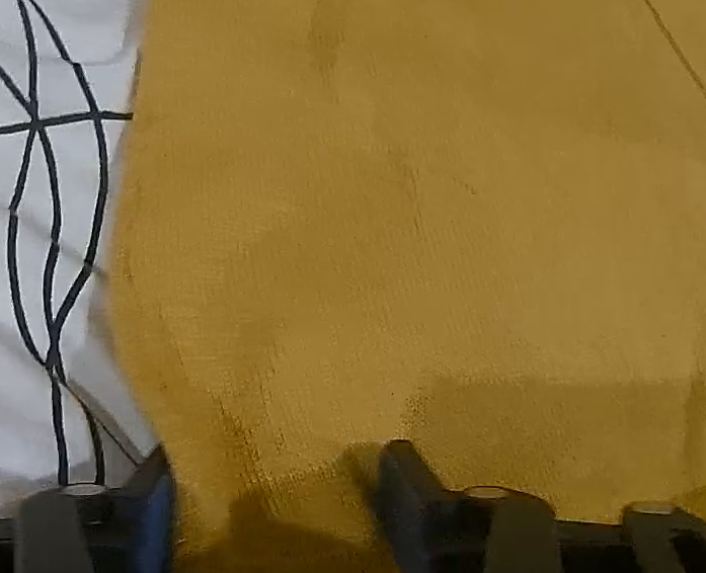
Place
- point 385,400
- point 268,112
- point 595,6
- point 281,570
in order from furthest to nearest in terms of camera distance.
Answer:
point 595,6
point 268,112
point 385,400
point 281,570

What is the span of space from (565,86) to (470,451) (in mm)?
124

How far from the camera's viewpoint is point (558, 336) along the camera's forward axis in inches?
7.10

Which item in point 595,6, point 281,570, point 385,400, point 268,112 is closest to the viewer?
point 281,570

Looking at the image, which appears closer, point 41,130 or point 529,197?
point 41,130

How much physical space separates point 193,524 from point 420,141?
112 mm

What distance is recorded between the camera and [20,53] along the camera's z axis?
176mm

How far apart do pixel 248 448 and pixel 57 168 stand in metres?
0.080

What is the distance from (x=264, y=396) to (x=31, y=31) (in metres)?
0.117

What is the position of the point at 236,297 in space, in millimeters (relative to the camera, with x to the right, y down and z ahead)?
(-25, 2, 159)

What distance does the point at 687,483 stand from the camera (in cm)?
17.7

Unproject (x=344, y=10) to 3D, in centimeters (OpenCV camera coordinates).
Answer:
(-0.1, -8.1, 21.0)

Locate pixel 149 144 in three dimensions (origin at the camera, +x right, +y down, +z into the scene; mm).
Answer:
(-48, -34, 171)

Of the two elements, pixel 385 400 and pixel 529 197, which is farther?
pixel 529 197

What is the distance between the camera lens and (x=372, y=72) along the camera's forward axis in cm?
20.1

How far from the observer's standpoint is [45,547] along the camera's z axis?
0.266ft

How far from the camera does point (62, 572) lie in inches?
3.00

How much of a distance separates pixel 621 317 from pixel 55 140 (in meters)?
0.150

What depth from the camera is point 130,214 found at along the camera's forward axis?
161 mm

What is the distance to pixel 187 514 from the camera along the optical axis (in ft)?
0.445

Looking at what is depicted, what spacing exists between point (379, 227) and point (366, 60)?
0.055m

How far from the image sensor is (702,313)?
20.0 cm

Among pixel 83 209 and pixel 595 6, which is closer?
pixel 83 209
